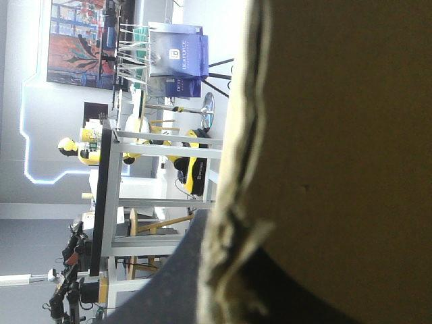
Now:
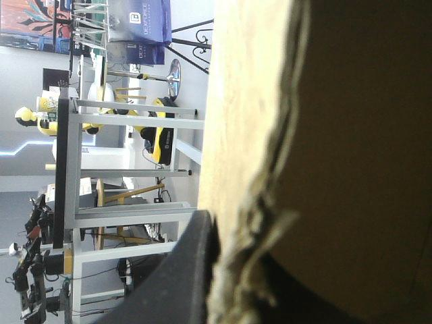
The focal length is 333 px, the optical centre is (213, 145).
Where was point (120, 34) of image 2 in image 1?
[160, 69]
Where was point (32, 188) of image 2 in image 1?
[67, 216]
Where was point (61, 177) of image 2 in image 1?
[100, 205]
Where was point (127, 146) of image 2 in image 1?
[159, 176]
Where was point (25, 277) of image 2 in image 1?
[62, 304]
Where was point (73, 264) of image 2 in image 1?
[108, 293]
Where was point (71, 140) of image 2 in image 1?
[112, 168]
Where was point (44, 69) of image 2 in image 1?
[85, 103]
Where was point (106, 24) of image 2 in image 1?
[148, 60]
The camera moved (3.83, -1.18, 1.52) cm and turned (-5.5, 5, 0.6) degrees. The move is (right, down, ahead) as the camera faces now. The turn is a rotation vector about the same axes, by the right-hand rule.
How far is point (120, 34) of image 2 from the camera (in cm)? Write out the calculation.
In image 1: (160, 69)
Lens distortion: small
With the camera's turn undone = (160, 69) rotated by (5.5, -5, -0.6) degrees = (127, 33)
Parallax in x = 127 - 120 = 7 px, too small to triangulate
Depth by eye ≈ 244.9 cm
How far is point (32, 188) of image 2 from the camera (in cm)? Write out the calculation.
In image 1: (67, 216)
Lens distortion: small
With the camera's turn undone = (67, 216) rotated by (5.5, -5, -0.6) degrees = (34, 187)
Parallax in x = 34 - 32 = 2 px, too small to triangulate
Depth by eye ≈ 544.1 cm
